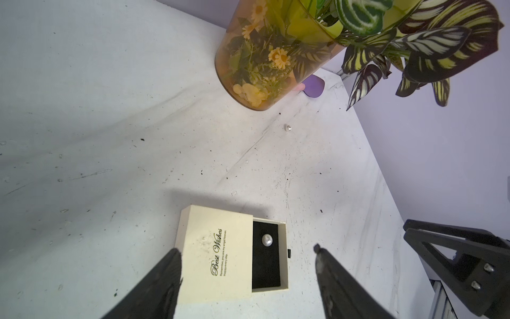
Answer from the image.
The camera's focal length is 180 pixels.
range to the cream jewelry box at pixel column 231, row 267 from gripper tips (cm): 11.0
